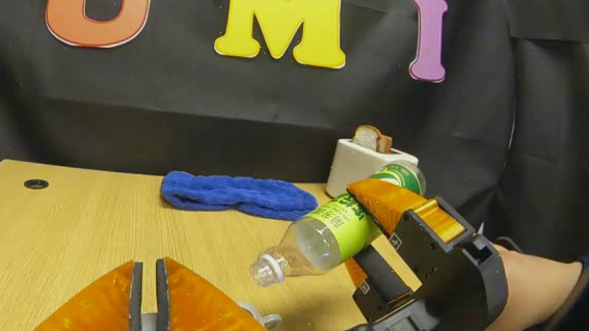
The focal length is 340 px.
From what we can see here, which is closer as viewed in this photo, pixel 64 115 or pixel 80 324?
pixel 80 324

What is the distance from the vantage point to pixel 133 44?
65.6 centimetres

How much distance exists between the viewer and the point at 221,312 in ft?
0.348

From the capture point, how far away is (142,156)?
0.720 meters

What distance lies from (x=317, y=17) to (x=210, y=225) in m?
0.621

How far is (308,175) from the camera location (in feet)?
2.866

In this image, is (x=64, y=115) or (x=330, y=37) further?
(x=330, y=37)

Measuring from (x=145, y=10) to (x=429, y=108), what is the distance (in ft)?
2.750

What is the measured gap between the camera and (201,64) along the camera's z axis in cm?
71.8

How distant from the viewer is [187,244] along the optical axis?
0.480 m

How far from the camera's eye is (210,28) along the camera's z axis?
71.1 centimetres

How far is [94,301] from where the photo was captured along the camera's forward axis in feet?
0.316

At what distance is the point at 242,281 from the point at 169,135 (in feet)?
1.507

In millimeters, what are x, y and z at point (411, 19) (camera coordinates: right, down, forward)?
(394, -442, 860)

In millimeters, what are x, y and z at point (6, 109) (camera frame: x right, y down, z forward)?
(-695, -149, 577)

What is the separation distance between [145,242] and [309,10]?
70.9 centimetres

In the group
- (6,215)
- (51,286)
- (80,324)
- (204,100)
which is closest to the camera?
(80,324)

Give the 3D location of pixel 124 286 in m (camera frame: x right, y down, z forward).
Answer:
(-0.062, 0.058, 0.112)

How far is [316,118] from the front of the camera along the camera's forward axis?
82.9 centimetres

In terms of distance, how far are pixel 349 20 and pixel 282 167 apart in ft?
1.538

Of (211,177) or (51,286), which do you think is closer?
(51,286)

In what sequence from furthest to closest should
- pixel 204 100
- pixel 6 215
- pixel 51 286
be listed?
pixel 204 100 > pixel 6 215 > pixel 51 286

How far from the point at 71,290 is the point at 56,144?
53.6 cm
